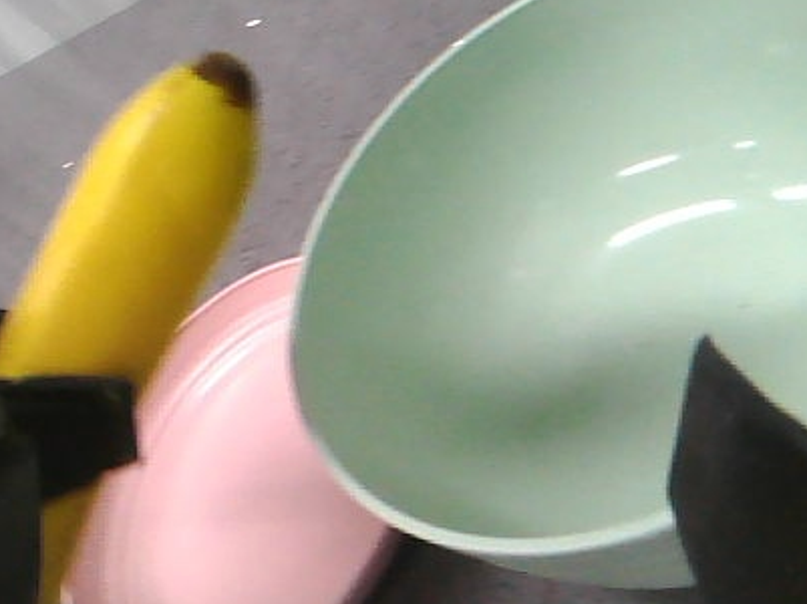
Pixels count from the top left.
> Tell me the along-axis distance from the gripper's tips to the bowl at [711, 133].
0.225 metres
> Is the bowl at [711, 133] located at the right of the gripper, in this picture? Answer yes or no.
Yes
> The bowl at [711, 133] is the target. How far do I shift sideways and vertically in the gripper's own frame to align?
Right: 0.125 metres, down: 0.031 metres
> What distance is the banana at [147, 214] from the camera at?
0.226 metres
